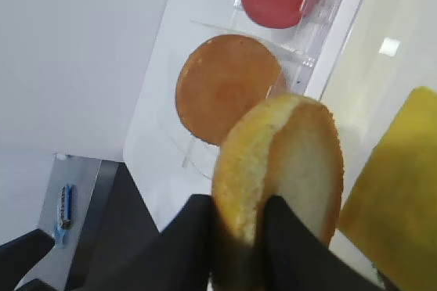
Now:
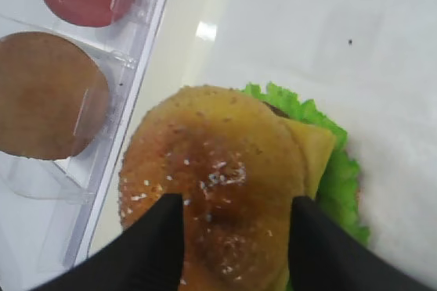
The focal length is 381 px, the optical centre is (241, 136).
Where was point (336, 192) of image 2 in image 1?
out of view
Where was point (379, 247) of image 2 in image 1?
out of view
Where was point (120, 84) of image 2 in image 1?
[297, 81]
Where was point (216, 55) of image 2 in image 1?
[412, 54]
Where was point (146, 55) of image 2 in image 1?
[326, 55]
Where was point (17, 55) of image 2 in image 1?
[219, 55]
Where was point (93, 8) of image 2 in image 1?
[282, 11]
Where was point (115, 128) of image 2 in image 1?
hidden
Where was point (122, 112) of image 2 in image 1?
hidden
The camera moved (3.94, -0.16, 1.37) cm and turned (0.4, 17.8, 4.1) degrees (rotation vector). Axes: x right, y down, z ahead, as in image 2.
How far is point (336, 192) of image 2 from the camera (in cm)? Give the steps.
Same point in image 1: out of view, so can't triangulate
Depth ≈ 15.8 cm
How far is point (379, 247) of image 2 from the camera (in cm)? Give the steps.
Same point in image 1: out of view, so can't triangulate
Depth ≈ 16.5 cm
